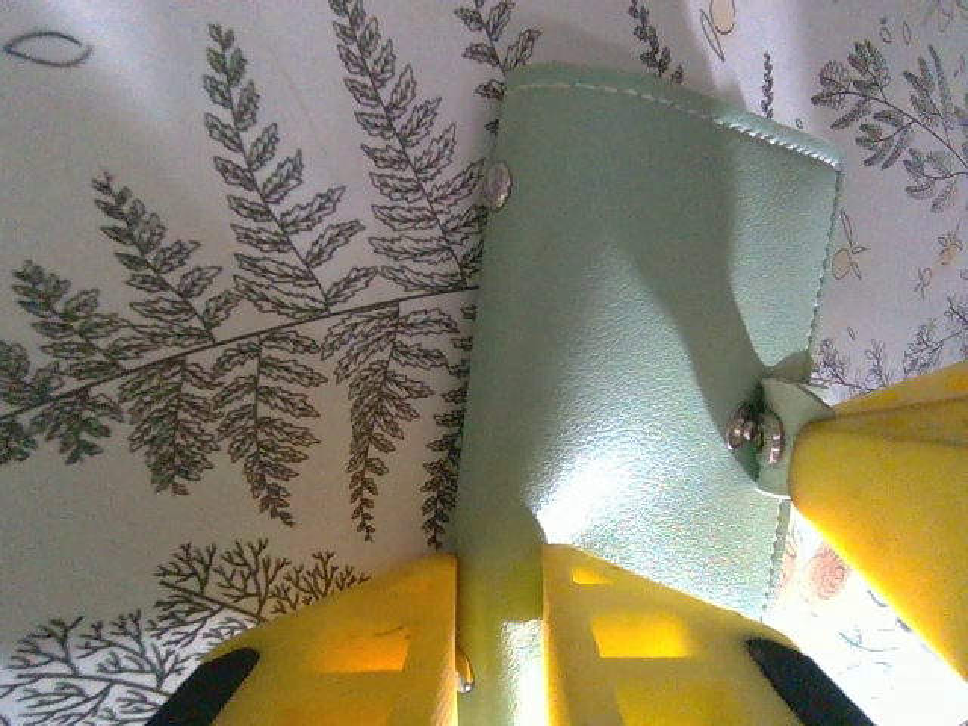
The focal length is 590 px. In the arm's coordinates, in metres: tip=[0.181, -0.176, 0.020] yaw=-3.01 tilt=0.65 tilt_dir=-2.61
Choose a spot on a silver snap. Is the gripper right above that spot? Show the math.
Silver snap: at (499, 177)
Spot straight below the gripper: (500, 579)
Error right in the picture ≈ 0.002 m
Error up in the picture ≈ 0.061 m
Picture right, in the arm's axes = (cos(yaw), sin(yaw)) = (cos(-3.01), sin(-3.01)) = (-0.991, -0.131)
Picture up, in the arm's axes = (-sin(yaw), cos(yaw)) = (0.131, -0.991)
Move = error right × picture right + error up × picture up = 0.002 × (-0.991, -0.131) + 0.061 × (0.131, -0.991) = (0.006, -0.061) m
Goal = tip + move = (0.181, -0.176) + (0.006, -0.061) = (0.187, -0.237) m
Length of the move = √(0.006² + (-0.061)²) = 0.061 m
Lined up (within 0.02 m)? 0.061 ≥ 0.02, so no
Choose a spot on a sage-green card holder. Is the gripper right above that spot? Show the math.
Sage-green card holder: at (657, 242)
Spot straight below the gripper: (500, 579)
Error right in the picture ≈ 0.024 m
Error up in the picture ≈ 0.051 m
Picture right, in the arm's axes = (cos(yaw), sin(yaw)) = (cos(-3.01), sin(-3.01)) = (-0.991, -0.131)
Picture up, in the arm's axes = (-sin(yaw), cos(yaw)) = (0.131, -0.991)
Move = error right × picture right + error up × picture up = 0.024 × (-0.991, -0.131) + 0.051 × (0.131, -0.991) = (-0.017, -0.054) m
Goal = tip + move = (0.181, -0.176) + (-0.017, -0.054) = (0.164, -0.230) m
Length of the move = √((-0.017)² + (-0.054)²) = 0.057 m
Lined up (within 0.02 m)? 0.057 ≥ 0.02, so no
